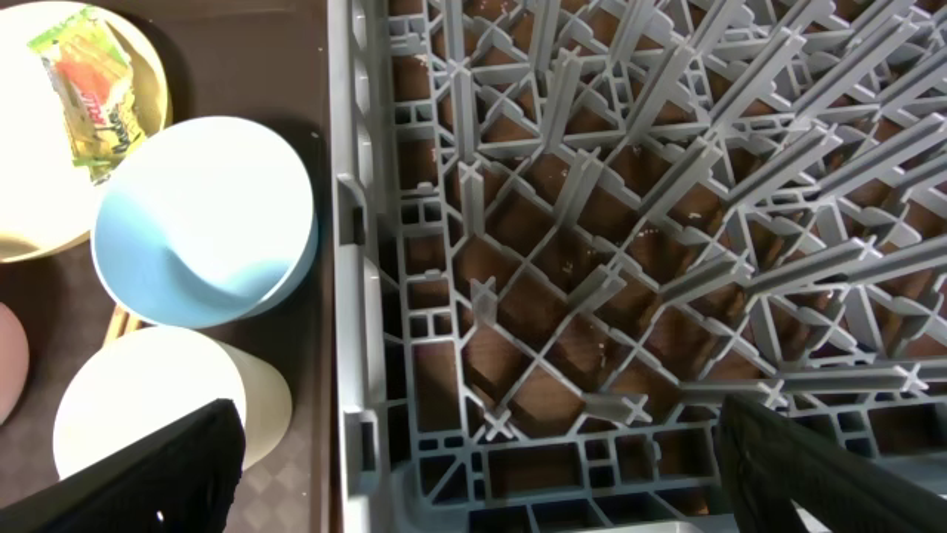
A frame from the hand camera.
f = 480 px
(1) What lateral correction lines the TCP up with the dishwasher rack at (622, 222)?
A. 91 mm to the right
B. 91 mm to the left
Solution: A.
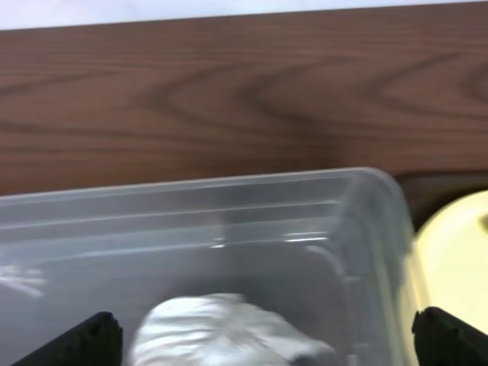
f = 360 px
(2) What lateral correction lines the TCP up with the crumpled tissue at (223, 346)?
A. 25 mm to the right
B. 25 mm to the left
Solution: B.
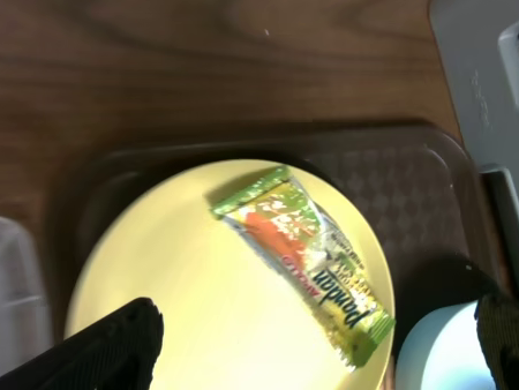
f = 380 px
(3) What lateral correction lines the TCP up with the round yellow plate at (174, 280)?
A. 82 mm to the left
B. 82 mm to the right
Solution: A.
